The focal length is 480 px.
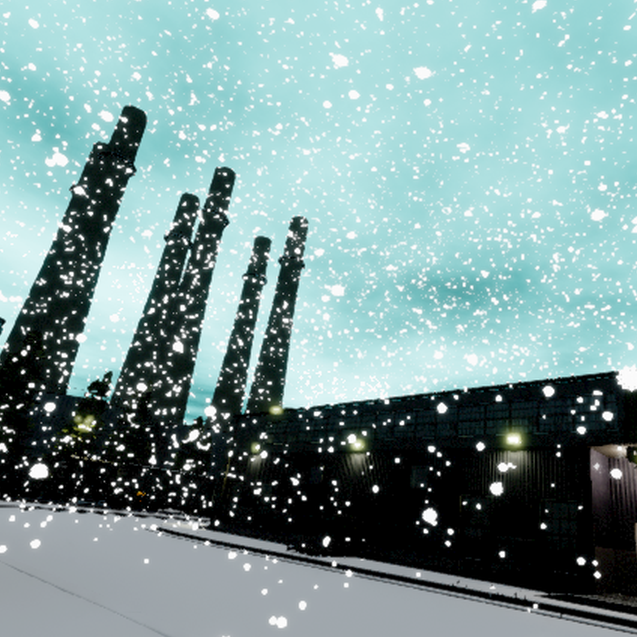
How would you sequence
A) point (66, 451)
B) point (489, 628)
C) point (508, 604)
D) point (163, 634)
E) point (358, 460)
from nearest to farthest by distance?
point (163, 634) → point (489, 628) → point (508, 604) → point (358, 460) → point (66, 451)

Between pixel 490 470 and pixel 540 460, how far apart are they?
2.21 m

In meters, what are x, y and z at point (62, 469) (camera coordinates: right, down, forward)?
(-27.97, 17.33, 56.28)

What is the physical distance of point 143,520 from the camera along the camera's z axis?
42855 millimetres

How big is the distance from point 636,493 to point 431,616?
36.3 feet

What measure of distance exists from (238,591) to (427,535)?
455 inches

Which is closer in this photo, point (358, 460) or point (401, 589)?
point (401, 589)

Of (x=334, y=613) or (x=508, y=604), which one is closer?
(x=334, y=613)

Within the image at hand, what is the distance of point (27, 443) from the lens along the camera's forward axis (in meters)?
65.4

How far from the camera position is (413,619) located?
9.87 m

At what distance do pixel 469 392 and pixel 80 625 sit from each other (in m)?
18.2

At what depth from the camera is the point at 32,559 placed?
43.3ft

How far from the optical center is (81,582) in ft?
34.8

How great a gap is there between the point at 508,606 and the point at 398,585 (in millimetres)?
3945

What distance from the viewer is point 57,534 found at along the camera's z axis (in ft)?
69.9

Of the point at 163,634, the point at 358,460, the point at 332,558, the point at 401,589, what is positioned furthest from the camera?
the point at 358,460

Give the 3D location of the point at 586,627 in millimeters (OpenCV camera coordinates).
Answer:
(6864, 7936, 11026)

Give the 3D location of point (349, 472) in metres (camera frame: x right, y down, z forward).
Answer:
(1.81, 8.43, 25.21)

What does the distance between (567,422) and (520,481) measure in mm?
2971

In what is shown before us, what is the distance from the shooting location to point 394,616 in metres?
10.0

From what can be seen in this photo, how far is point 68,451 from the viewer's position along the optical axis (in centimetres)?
6103

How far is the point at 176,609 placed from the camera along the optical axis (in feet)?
28.8

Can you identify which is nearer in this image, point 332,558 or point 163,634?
point 163,634
